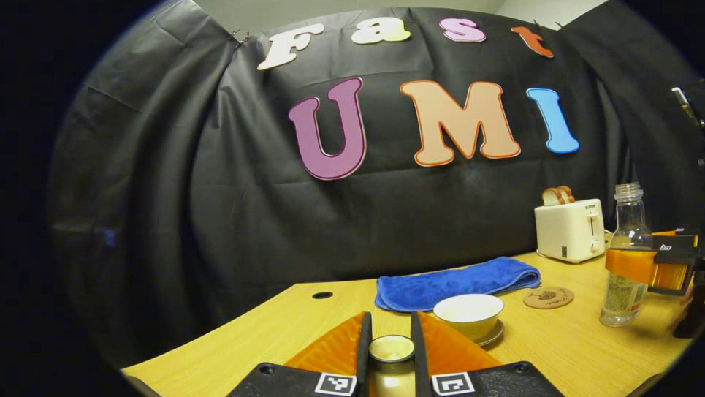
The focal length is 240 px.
- larger camera distance the lid @ x=391, y=348 or the spot at pixel x=488, y=332: The spot at pixel x=488, y=332.
- the spot at pixel x=365, y=275 depth: 66 centimeters.
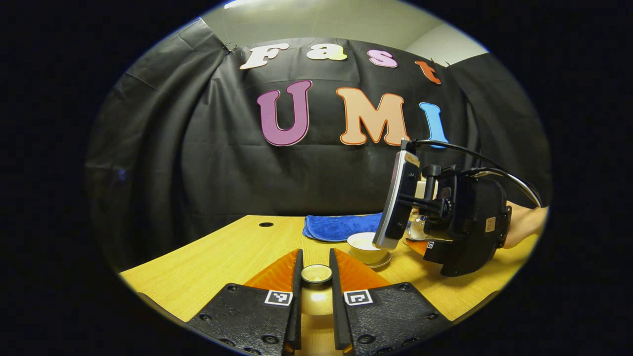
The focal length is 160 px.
- larger camera distance the white teacup @ x=365, y=244 or the folded blue cloth @ x=336, y=226: The folded blue cloth.
- the wooden table @ x=223, y=252 depth: 27 centimeters.
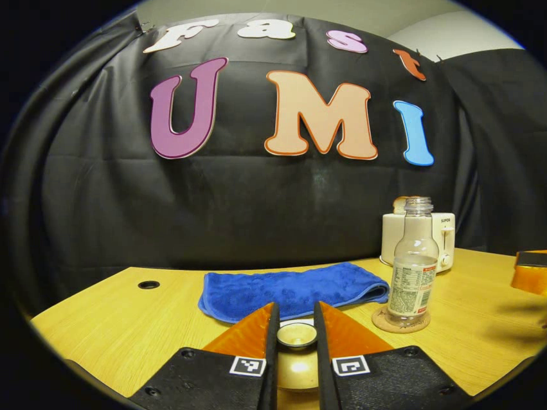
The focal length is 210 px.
- larger camera distance the lid @ x=297, y=334 or the spot at pixel x=245, y=283: The spot at pixel x=245, y=283.
- the spot at pixel x=211, y=143 depth: 50 centimeters.
